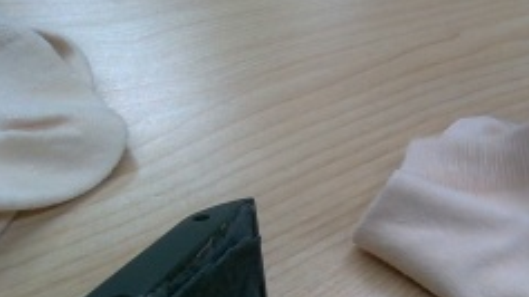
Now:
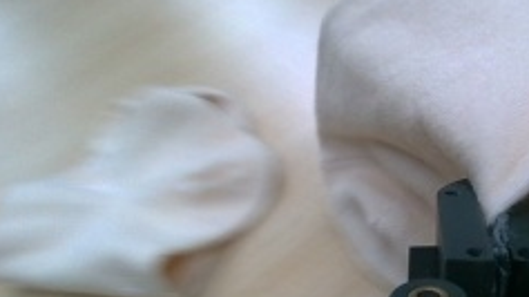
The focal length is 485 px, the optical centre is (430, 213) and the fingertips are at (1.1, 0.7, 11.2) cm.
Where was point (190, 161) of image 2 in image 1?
[12, 104]
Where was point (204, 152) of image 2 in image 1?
[28, 97]
